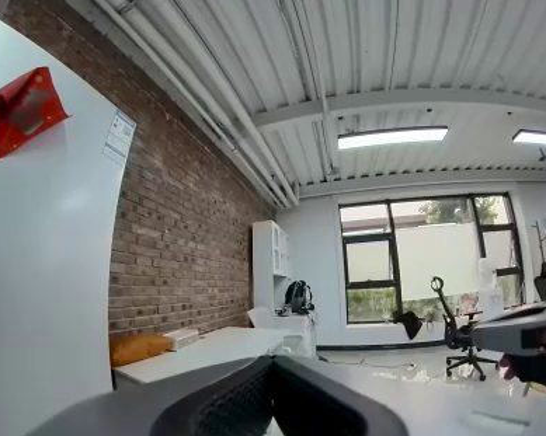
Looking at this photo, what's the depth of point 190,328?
It's about 1.33m away.
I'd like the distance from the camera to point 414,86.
1.81m, roughly.
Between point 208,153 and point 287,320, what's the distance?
I'd say 1.92m.
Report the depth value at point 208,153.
It's 1.97m away.
